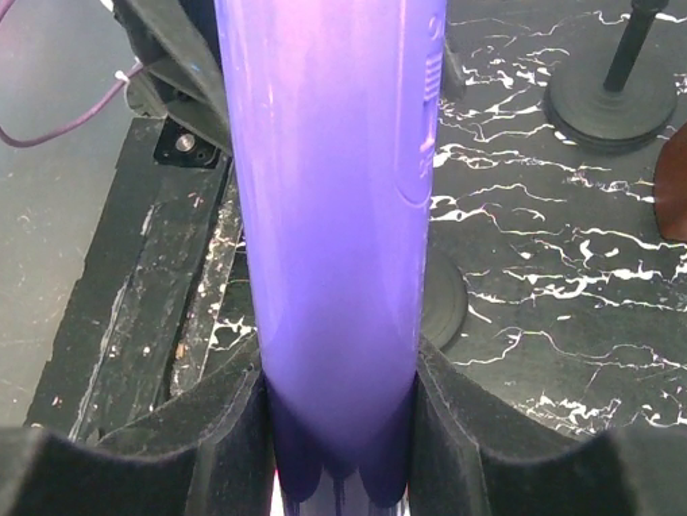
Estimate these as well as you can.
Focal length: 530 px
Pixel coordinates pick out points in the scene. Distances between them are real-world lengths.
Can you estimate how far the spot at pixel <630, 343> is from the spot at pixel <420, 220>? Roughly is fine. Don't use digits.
fifteen inches
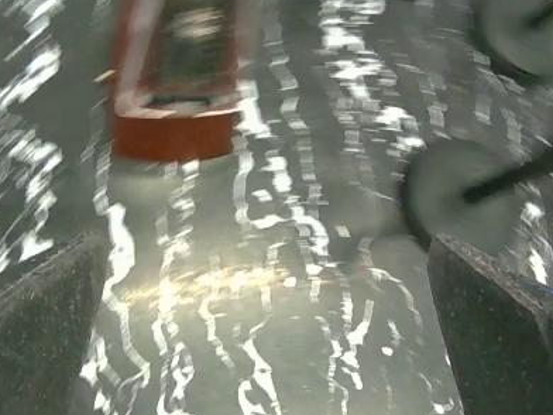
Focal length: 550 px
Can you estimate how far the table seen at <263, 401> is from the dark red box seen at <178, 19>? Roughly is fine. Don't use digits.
ten inches
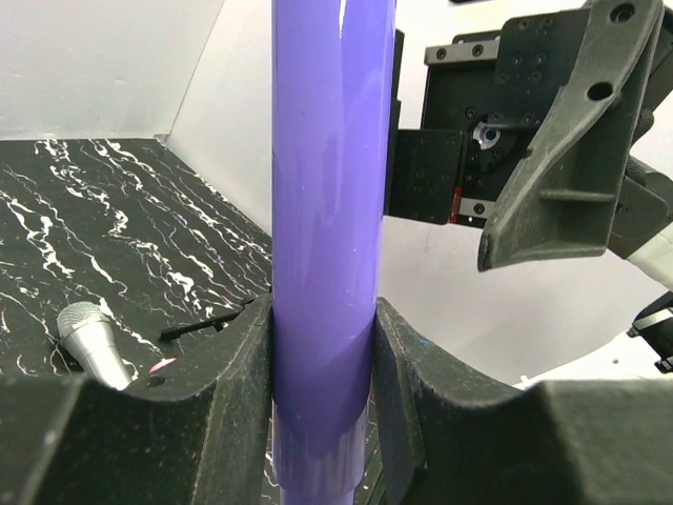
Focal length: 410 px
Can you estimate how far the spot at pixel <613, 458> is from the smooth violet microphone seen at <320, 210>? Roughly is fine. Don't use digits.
three inches
